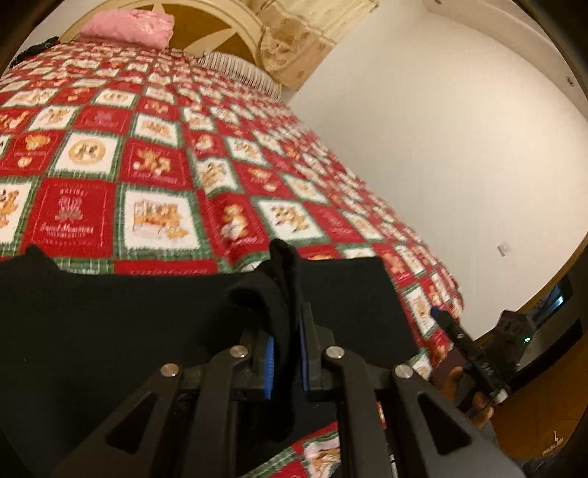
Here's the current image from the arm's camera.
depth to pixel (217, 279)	17 cm
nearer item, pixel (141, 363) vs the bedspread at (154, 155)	pixel (141, 363)
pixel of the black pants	(121, 323)
